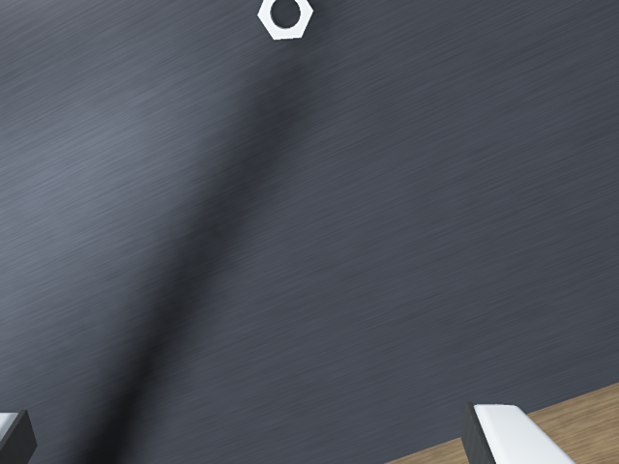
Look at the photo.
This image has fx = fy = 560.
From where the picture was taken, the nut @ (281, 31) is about 30.0 cm away.
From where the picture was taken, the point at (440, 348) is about 39.5 cm away.
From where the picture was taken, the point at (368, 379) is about 40.5 cm away.
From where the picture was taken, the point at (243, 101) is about 32.8 cm away.
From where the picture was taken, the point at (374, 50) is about 31.7 cm away.
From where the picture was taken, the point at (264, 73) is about 32.2 cm away.
